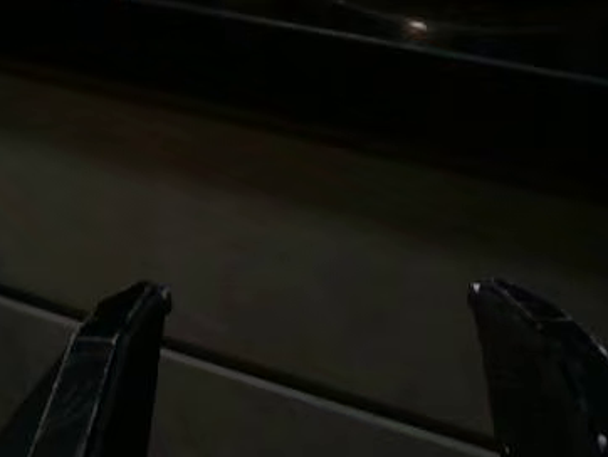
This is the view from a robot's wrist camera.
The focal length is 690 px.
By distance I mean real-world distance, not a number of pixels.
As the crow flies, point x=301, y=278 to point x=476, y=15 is 6.3 inches.
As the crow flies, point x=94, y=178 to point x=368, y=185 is 6.3 inches.
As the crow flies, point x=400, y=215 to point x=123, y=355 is 10.3 inches.
